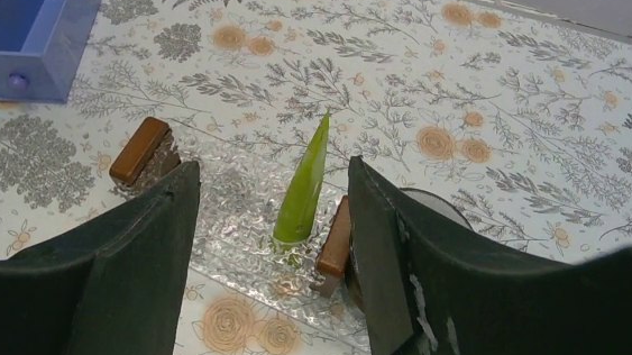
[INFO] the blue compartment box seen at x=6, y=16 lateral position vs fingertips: left: 291 millimeters
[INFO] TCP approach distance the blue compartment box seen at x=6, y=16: 299 millimeters
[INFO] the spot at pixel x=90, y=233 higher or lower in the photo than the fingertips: lower
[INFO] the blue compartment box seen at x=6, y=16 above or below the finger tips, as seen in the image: above
